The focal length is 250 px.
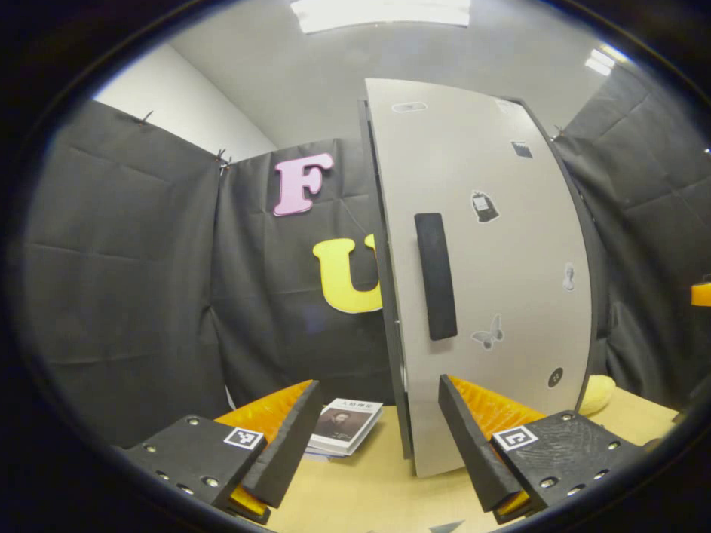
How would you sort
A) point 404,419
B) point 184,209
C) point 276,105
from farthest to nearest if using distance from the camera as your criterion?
point 276,105 > point 184,209 > point 404,419

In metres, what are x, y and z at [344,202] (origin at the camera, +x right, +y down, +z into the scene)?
(-0.054, -0.325, 1.044)

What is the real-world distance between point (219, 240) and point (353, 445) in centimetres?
110.8

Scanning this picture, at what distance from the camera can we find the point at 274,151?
3.892ft

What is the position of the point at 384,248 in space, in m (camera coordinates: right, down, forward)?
(0.047, -0.033, 0.379)

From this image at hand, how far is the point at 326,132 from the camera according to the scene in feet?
8.229

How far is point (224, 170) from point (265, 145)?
162.3 cm

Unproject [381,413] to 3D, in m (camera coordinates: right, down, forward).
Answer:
(0.068, 0.531, 0.629)

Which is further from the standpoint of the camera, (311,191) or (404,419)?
(311,191)

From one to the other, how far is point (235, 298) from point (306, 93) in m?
2.260

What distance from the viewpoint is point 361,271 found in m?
0.945

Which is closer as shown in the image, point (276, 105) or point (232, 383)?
point (232, 383)

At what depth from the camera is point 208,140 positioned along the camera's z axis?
4.664ft

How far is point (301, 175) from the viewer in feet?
3.629

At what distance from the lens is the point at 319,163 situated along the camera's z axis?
1109 millimetres

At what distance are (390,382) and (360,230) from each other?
0.729 m

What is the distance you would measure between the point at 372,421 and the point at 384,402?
0.346 m

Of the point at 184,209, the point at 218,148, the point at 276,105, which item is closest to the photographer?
the point at 184,209

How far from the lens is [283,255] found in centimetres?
102.1

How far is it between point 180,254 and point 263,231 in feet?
1.374

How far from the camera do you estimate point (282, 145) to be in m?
2.702

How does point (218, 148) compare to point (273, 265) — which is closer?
point (273, 265)

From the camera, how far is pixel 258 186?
112.8 cm
